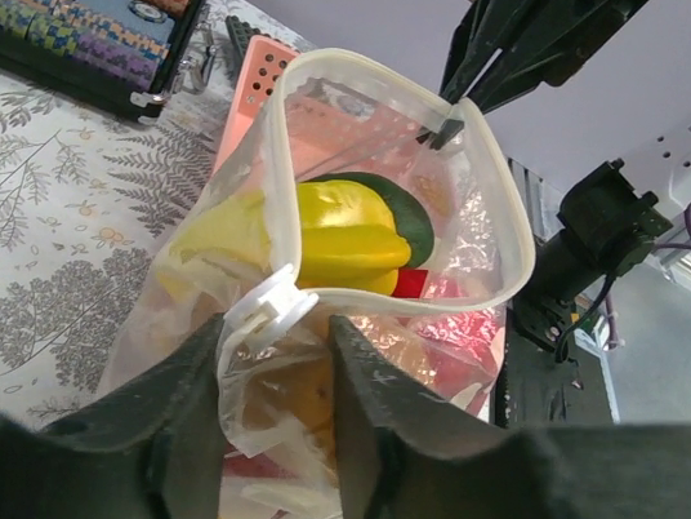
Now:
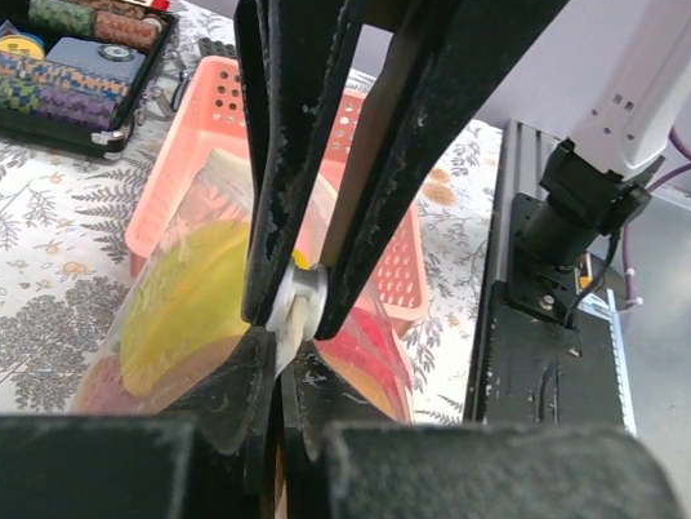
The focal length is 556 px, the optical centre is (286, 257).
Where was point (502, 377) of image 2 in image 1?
[518, 402]
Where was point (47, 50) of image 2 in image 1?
out of view
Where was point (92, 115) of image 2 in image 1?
[132, 73]
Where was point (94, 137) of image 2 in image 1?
[134, 97]
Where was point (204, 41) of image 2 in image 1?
[233, 20]
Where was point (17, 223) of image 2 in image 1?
[46, 176]
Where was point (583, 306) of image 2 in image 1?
[577, 341]
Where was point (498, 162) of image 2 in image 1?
hidden
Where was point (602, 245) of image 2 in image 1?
[596, 288]
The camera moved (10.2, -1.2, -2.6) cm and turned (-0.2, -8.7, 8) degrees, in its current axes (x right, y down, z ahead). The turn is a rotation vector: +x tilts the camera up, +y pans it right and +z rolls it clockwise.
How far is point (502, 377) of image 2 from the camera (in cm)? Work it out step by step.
Match in image 1: (518, 402)
Lens distortion: small
Without the rotation = (518, 402) rotated by (0.2, 8.7, -8) degrees = (644, 369)
Disparity in x = 644 − 502 = 142 px
Pixels from centre = 644 − 286 = 358 px
Depth = (focal length × move right − pixels from centre × move ahead) ÷ disparity = (556 × 10.2 − 358 × (-2.6)) ÷ 142 = (5671.2 − (-930.8)) ÷ 142 = 6602 ÷ 142 = 46.5 cm
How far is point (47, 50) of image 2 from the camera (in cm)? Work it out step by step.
Match in image 1: out of view, so can't triangulate
Estimated depth ≈ 62.9 cm
